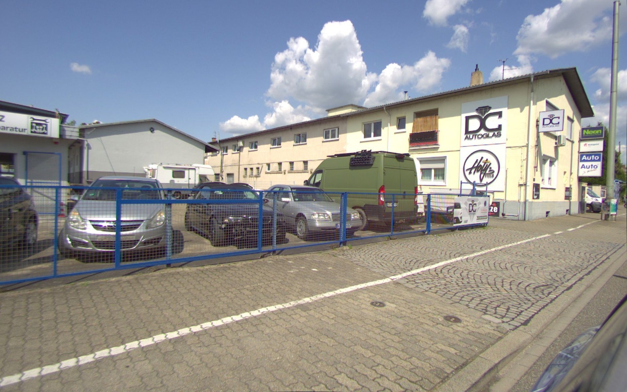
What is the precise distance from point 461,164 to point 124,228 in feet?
61.5

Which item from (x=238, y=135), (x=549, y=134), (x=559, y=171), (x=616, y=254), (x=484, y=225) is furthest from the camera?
(x=238, y=135)

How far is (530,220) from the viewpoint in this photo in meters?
16.1

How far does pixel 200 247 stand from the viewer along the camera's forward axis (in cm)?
707

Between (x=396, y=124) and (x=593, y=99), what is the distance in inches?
523

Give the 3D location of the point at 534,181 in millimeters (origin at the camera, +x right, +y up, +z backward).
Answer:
(11591, 531, -16672)

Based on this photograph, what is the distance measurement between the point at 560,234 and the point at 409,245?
7.59 metres

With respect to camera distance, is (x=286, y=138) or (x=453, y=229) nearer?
(x=453, y=229)

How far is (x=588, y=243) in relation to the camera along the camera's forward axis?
387 inches

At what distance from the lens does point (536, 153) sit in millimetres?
16640

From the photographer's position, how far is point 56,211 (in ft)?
13.4

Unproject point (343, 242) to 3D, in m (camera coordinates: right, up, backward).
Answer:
(0.85, -1.24, -8.25)

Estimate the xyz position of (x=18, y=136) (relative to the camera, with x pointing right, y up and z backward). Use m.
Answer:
(-9.71, 1.80, -10.81)

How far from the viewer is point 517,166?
56.6 feet

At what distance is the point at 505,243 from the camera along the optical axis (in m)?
8.91

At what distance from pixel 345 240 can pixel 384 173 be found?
10.2ft

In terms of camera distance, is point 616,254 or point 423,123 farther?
point 423,123

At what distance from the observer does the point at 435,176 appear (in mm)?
21124

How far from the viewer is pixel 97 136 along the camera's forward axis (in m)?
28.6

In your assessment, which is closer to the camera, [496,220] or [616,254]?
[616,254]

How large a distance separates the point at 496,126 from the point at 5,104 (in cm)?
7580

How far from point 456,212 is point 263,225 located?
749 centimetres

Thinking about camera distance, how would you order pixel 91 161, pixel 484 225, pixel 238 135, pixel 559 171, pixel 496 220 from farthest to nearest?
pixel 238 135, pixel 91 161, pixel 559 171, pixel 496 220, pixel 484 225
